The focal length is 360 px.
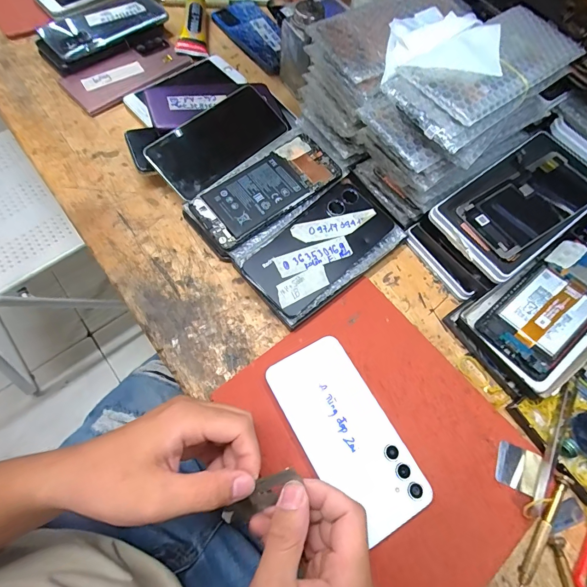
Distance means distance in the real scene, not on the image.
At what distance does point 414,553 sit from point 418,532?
1.5cm

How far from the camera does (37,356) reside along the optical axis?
0.96m

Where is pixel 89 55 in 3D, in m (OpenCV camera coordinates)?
(-0.260, -0.302, 0.458)

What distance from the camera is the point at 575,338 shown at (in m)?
0.34

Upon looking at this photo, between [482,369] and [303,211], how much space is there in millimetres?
240

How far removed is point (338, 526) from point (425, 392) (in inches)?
6.23

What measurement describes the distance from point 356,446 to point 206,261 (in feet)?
0.76

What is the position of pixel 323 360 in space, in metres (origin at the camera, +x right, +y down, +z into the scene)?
(0.027, 0.062, 0.337)

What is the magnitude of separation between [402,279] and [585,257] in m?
0.18

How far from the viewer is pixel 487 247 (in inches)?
13.86

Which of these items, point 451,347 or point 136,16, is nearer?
point 451,347

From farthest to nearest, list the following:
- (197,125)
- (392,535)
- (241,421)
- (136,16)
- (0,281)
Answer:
(0,281), (136,16), (197,125), (392,535), (241,421)

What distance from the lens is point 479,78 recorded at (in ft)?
1.02

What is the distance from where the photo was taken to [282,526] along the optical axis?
22.4 centimetres

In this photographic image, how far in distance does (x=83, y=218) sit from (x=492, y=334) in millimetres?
430

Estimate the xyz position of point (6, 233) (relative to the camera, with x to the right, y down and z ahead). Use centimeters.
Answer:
(-53.8, -11.2, 67.7)

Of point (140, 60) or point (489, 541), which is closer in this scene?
point (489, 541)

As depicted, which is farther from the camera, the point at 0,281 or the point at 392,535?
the point at 0,281

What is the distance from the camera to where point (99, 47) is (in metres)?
0.46

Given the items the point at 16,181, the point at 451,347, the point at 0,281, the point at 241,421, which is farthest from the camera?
the point at 16,181

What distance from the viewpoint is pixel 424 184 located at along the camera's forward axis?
0.35 m

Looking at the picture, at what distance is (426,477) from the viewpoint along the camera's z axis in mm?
308

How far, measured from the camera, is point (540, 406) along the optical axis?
0.34 metres
